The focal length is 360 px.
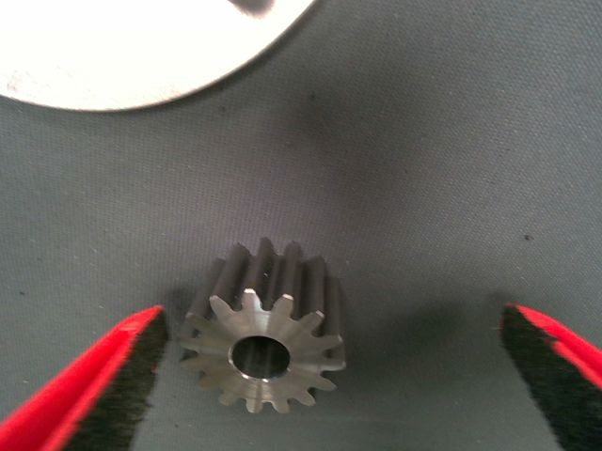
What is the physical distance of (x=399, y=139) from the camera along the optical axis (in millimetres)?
88

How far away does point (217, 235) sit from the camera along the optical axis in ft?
0.333

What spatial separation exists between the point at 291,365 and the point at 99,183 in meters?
0.069

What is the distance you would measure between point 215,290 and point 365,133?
51 millimetres

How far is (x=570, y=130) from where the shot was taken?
0.086 m

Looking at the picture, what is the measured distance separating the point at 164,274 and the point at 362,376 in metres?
0.073

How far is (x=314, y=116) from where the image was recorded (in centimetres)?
8.7

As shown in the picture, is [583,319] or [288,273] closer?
[288,273]

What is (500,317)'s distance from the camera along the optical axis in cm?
11.1

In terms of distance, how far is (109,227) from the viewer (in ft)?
0.334

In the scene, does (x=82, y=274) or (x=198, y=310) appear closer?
(x=198, y=310)

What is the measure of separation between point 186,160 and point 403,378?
3.85 inches

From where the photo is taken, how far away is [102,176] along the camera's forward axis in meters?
0.095

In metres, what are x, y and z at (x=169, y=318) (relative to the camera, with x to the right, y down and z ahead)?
(-0.043, 0.028, 0.115)

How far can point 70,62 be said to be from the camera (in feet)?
0.253

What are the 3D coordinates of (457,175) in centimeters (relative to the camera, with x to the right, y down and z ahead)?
(3.9, -1.5, 9.2)

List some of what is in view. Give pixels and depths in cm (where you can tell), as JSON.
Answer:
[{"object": "flat round shiny silver disc", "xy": [140, 46], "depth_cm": 7.5}, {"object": "small silver toothed spur gear", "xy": [263, 343]}]
